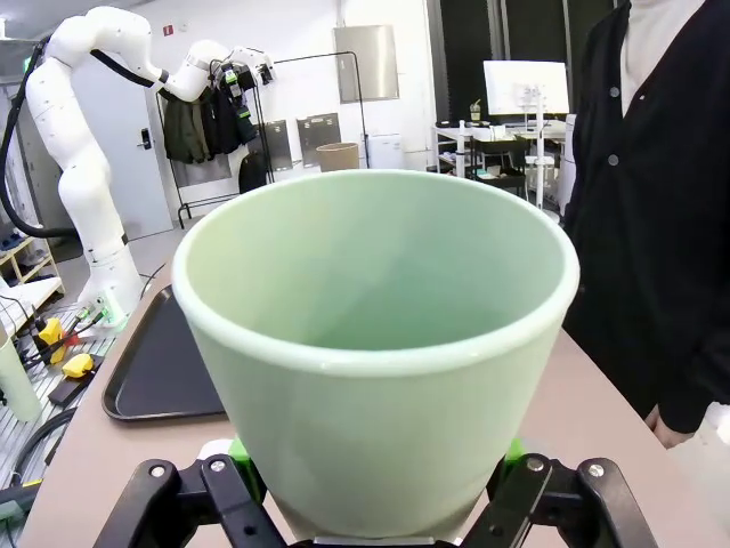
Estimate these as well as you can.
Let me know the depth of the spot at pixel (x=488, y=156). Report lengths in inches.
116

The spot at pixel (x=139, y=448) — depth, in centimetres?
34

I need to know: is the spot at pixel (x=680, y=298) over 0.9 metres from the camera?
no

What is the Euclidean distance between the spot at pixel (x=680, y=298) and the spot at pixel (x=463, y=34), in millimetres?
4294

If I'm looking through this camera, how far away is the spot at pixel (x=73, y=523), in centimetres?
26

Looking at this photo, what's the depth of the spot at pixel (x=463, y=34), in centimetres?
371

